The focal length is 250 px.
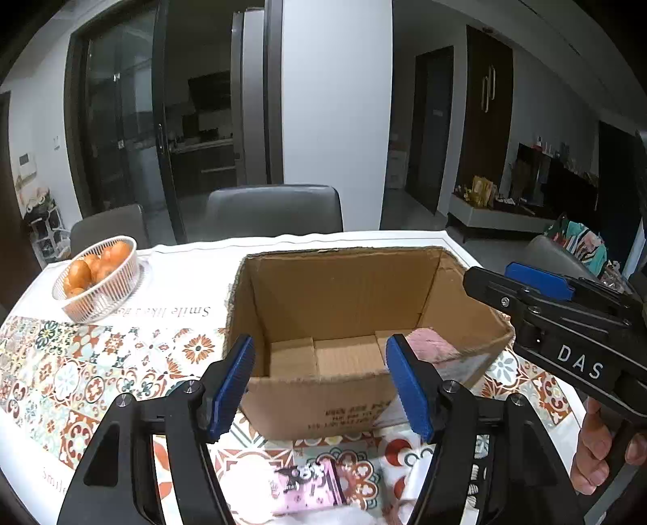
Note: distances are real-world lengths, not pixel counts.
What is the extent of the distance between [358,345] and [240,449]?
8.15 inches

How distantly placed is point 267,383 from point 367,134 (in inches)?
53.68

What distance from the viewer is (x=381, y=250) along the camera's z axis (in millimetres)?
266

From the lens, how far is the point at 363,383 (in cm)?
14.9

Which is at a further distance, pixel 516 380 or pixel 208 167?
pixel 208 167

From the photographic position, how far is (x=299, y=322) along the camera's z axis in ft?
1.025

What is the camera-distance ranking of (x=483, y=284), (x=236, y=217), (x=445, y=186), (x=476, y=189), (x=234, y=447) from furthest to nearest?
(x=445, y=186), (x=476, y=189), (x=236, y=217), (x=234, y=447), (x=483, y=284)

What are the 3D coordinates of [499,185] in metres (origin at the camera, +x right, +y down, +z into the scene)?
(2.027, -1.006, 2.148)

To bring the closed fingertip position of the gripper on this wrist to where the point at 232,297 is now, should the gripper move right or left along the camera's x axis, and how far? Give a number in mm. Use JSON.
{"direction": "left", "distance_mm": 71}

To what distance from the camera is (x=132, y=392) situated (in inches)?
9.75

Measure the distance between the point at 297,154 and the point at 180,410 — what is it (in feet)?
4.414

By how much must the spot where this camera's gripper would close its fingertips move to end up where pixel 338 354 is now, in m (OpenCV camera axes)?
(0.024, 0.072, 0.190)

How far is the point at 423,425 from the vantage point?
0.069 m

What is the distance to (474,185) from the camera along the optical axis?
1.996 m

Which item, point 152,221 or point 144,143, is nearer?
point 144,143

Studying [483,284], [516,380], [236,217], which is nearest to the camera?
[483,284]

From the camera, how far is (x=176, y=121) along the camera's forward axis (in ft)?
8.473

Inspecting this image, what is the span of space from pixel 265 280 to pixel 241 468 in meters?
0.215

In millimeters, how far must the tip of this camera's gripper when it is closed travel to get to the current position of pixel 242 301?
116

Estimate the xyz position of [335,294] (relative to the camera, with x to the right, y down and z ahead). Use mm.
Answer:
(18, 23, 290)

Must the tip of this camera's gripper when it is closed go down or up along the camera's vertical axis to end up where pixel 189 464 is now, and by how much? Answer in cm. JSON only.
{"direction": "down", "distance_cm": 1.6}

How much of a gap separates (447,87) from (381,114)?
1719 millimetres

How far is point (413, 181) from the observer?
3146mm

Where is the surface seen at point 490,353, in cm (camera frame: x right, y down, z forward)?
(14.0, 6.5, 16.2)

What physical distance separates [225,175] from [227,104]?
101.9 centimetres

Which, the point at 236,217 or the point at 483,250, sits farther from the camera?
the point at 483,250

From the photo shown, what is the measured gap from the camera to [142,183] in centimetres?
125.6
